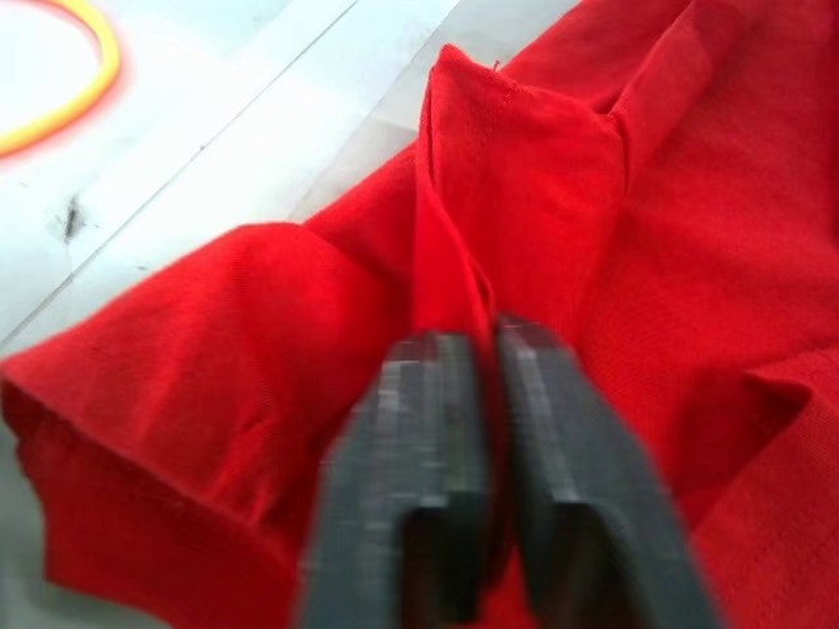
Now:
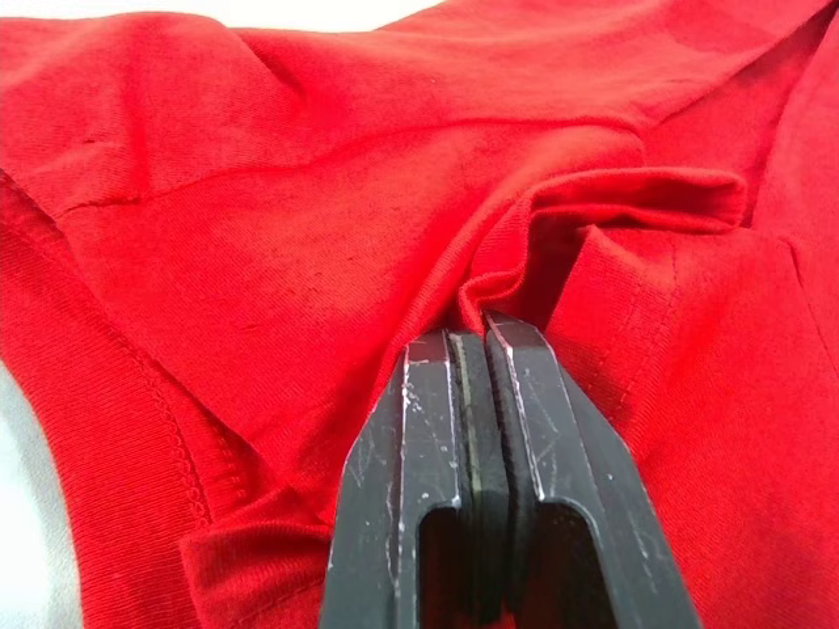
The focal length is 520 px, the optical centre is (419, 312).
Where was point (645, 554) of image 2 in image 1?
moved
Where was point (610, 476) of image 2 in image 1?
moved
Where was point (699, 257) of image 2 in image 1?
out of view
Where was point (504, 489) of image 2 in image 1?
on the gripper
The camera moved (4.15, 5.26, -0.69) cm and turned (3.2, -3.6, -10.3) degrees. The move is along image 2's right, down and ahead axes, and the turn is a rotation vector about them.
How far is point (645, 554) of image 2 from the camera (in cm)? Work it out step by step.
In image 1: it moved, so can't triangulate
Estimated depth ≈ 5.2 cm
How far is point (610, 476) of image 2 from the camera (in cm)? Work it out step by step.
In image 1: it moved, so can't triangulate
Estimated depth ≈ 5.8 cm
